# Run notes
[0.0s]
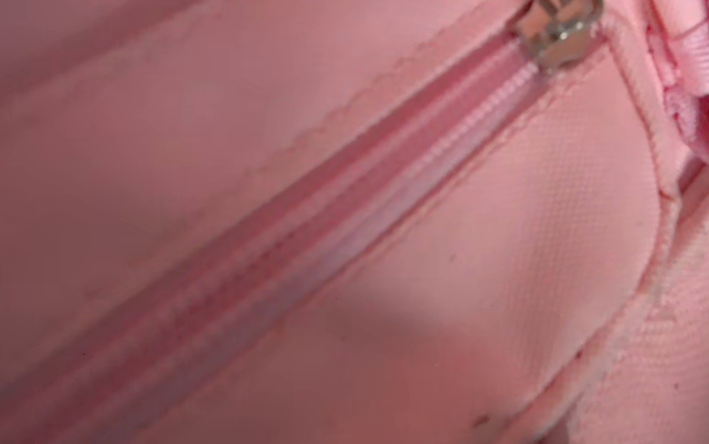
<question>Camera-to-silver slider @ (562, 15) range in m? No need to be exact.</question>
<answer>~0.08 m</answer>
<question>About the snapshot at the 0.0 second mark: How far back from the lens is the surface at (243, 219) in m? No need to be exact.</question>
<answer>~0.07 m</answer>
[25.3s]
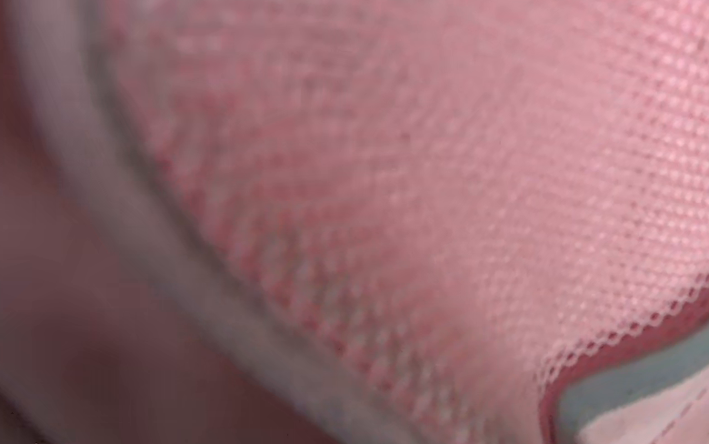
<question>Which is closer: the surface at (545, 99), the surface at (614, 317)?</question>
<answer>the surface at (545, 99)</answer>
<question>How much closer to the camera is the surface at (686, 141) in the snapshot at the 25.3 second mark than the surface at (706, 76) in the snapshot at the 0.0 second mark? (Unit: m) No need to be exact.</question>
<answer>0.03 m</answer>
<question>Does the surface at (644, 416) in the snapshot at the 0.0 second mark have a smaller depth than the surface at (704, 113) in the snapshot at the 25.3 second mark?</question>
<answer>no</answer>
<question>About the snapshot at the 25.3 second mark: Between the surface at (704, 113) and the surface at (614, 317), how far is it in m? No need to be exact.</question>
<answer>~0.03 m</answer>
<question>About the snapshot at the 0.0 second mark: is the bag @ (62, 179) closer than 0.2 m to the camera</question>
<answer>yes</answer>
